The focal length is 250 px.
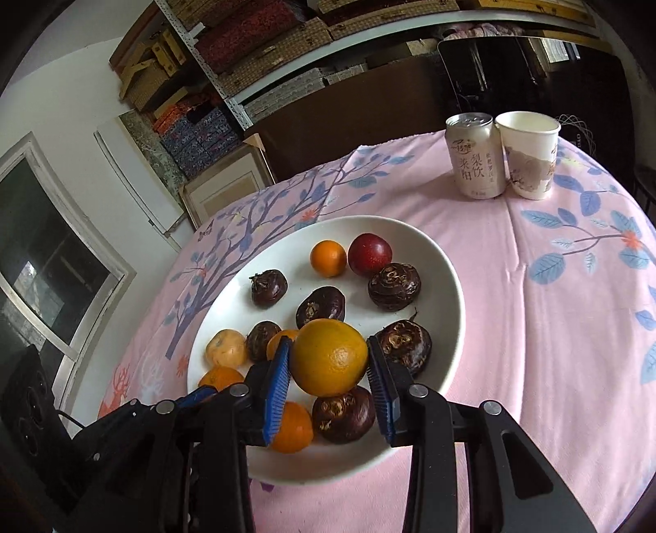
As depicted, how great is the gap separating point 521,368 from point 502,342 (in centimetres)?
2.4

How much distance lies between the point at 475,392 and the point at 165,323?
46.1 centimetres

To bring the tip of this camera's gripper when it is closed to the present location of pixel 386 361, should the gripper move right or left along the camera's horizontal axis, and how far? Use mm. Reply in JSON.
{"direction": "right", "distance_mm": 22}

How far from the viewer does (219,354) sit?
20.6 cm

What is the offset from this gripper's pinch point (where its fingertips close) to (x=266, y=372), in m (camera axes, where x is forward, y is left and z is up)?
(-0.037, 0.026, 0.000)

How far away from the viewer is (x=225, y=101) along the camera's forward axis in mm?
894

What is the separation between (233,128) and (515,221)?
51.94 inches

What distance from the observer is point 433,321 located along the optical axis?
0.165m

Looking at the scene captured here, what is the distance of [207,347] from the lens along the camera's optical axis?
8.57 inches

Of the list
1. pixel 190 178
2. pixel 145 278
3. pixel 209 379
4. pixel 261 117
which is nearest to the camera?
pixel 209 379

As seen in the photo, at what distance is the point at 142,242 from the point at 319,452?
1.453 metres

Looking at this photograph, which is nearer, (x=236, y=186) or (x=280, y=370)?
(x=280, y=370)

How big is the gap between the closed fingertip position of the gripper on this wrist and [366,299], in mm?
96

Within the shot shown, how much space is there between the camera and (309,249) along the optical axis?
0.938ft

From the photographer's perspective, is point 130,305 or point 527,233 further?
point 130,305

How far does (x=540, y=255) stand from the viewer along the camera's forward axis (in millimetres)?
158

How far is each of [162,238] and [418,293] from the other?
1494 millimetres

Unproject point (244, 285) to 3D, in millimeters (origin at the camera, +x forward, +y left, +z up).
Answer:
(288, 101, -6)

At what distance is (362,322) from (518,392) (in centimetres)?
13.3

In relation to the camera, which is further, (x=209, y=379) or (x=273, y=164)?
(x=273, y=164)

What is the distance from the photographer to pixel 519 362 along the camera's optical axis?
0.413ft

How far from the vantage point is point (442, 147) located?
34.0 cm

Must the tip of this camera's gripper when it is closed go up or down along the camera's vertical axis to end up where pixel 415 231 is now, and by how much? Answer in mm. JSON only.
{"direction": "up", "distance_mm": 77}

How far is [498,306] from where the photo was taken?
0.520ft

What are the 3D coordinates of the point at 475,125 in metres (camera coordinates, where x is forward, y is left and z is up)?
(0.184, -0.143, 0.152)

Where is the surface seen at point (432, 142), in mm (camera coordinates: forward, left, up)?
(362, -176, 235)

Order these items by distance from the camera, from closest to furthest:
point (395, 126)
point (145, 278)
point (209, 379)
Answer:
point (209, 379), point (395, 126), point (145, 278)
